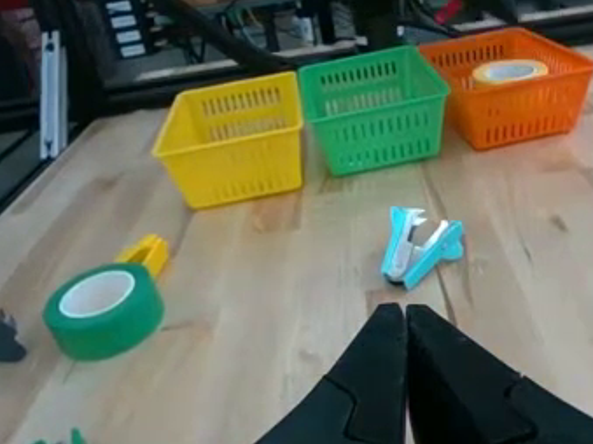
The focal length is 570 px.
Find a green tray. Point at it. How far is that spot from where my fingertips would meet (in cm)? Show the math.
Where the fingertips would meet: pixel (416, 334), depth ≈ 10.9 cm
Green tray: pixel (366, 112), depth ≈ 42.2 cm
Ahead = object depth - fingertip depth = 42.2 - 10.9 = 31.3 cm
Right of the fingertips ≈ -0.7 cm
Down from the fingertips ≈ -11.1 cm
Total distance = √(ahead² + right² + down²) = √(31.3² + (-0.7)² + (-11.1)²) = 33.2 cm
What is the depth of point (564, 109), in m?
0.451
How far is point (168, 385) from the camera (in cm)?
29.0
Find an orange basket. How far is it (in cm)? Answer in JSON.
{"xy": [529, 109], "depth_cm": 44.4}
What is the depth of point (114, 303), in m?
0.319
